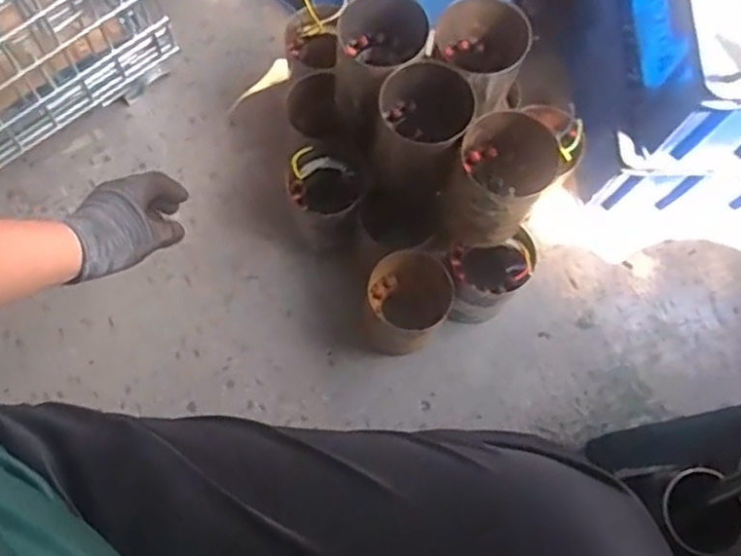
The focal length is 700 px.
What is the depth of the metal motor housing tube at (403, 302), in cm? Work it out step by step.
Edge pixels: (407, 248), (407, 354)
Actual size ≈ 12.5 cm
Size in pixels = 354 - 248 = 106 px
Depth = focal length × actual size / size in pixels = 700 × 12.5 / 106 = 82.5 cm
